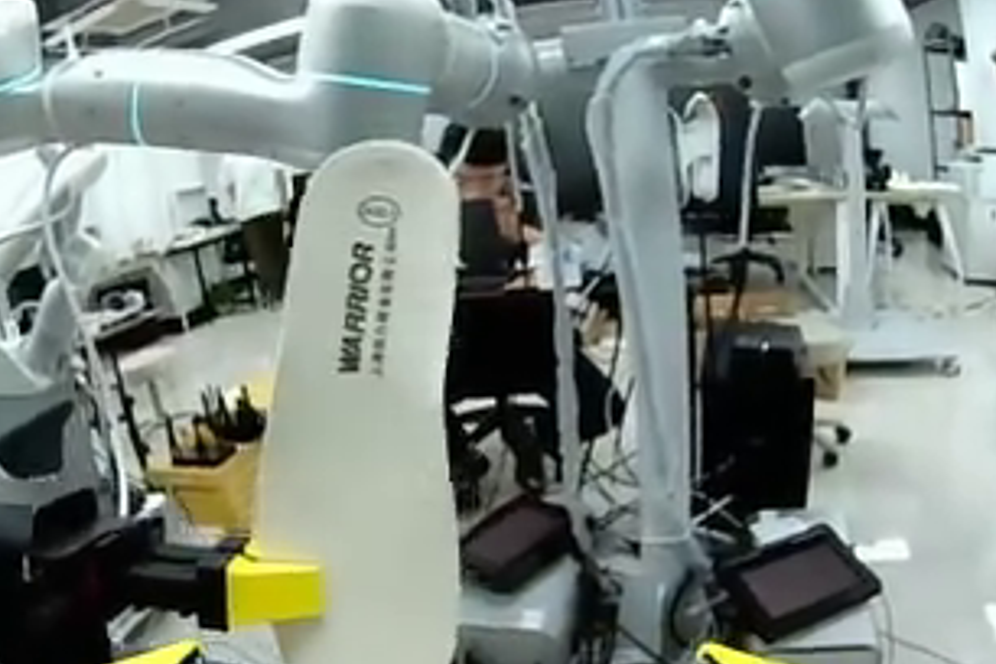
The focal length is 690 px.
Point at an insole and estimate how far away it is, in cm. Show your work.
Location: (359, 502)
Opposite edges: (265, 437), (444, 437)
Size in the image = 444 - 265 = 179 px
Real size ≈ 7.2 cm
Depth = focal length · real size / size in the image = 690 · 7.2 / 179 = 27.8 cm
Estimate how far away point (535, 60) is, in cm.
85.2
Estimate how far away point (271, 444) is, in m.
0.269
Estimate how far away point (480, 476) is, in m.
2.167
